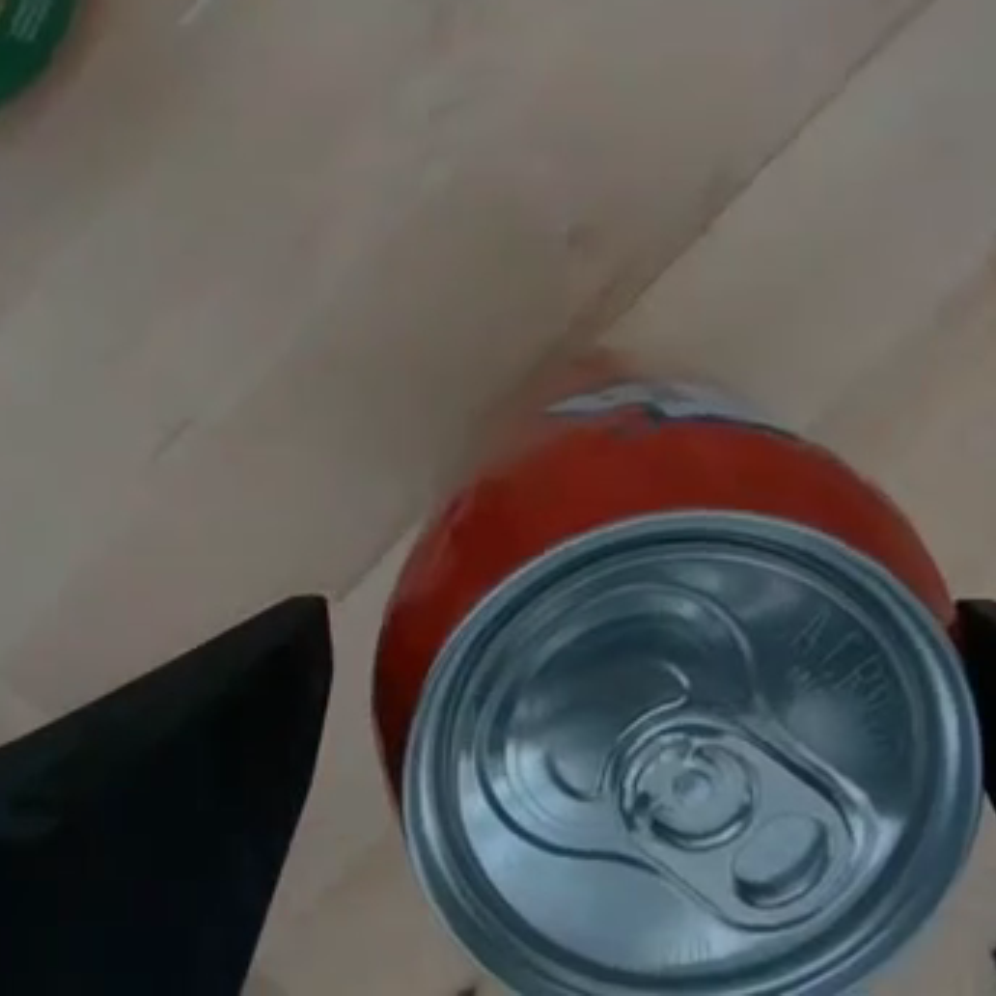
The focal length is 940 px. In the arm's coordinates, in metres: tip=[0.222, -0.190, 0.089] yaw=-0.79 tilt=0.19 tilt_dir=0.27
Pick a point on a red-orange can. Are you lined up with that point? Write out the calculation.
Red-orange can: pixel (678, 731)
Going straight down, the gripper lands at: (660, 648)
Error right in the picture ≈ -0.002 m
Error up in the picture ≈ -0.001 m
Picture right, in the arm's axes = (cos(yaw), sin(yaw)) = (cos(-0.79), sin(-0.79)) = (0.704, -0.710)
Picture up, in the arm's axes = (-sin(yaw), cos(yaw)) = (0.710, 0.704)
Move = error right × picture right + error up × picture up = -0.002 × (0.704, -0.710) + (-0.001) × (0.710, 0.704) = (-0.002, 0.001) m
Goal = tip + move = (0.222, -0.190) + (-0.002, 0.001) = (0.220, -0.189) m
Length of the move = √((-0.002)² + 0.001²) = 0.002 m
Lined up (within 0.02 m)? 0.002 < 0.02, so yes
